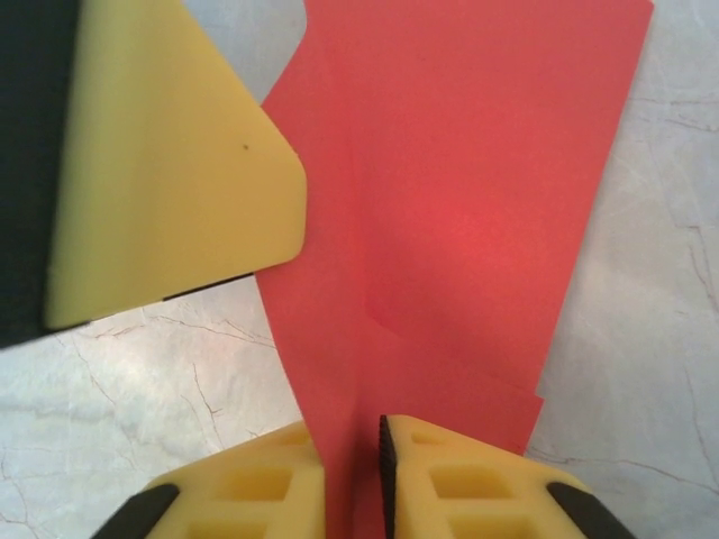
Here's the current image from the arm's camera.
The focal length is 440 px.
| which farther point (647, 337) or point (480, 93) | point (480, 93) |
| camera depth of point (479, 409) | 103 mm |
| depth of point (434, 340) | 110 mm |
| closer: point (120, 411) or point (660, 73) | point (660, 73) |
| 3D distance between point (434, 340) and point (480, 93) | 66 mm |
| depth to point (648, 508) | 88 mm |
| distance between point (660, 73) and point (479, 409) | 92 mm |
